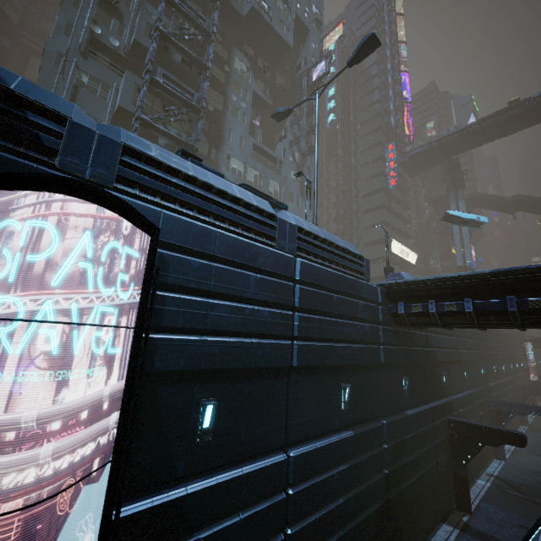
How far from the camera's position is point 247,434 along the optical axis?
7219 millimetres

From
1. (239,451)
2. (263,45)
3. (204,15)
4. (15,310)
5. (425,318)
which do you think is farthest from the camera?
(263,45)

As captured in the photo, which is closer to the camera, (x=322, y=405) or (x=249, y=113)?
(x=322, y=405)

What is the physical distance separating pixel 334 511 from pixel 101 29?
103 ft

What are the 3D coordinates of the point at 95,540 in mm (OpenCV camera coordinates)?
(-2796, 4306, 4312)

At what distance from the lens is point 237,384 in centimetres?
722

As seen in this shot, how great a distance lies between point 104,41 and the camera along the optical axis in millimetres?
19953

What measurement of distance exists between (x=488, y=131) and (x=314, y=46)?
28.9 metres

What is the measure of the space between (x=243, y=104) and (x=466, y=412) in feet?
113

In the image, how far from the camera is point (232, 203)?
825 centimetres

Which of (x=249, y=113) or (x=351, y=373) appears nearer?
(x=351, y=373)

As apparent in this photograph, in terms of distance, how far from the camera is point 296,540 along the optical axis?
298 inches

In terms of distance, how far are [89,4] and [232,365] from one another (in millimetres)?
27873

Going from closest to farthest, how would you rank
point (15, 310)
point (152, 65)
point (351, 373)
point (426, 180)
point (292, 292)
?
point (15, 310) → point (292, 292) → point (351, 373) → point (152, 65) → point (426, 180)

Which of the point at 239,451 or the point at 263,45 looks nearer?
the point at 239,451

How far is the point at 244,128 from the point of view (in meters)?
28.6

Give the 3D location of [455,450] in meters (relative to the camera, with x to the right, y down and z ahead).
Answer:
(11.22, 10.92, 16.44)

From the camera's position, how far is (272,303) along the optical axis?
8.27m

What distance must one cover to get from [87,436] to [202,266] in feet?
13.0

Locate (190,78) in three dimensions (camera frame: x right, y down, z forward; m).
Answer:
(-6.77, -16.30, 22.92)

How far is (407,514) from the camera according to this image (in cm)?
1242

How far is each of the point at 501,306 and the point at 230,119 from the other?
88.9 feet

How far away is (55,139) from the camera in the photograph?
534cm
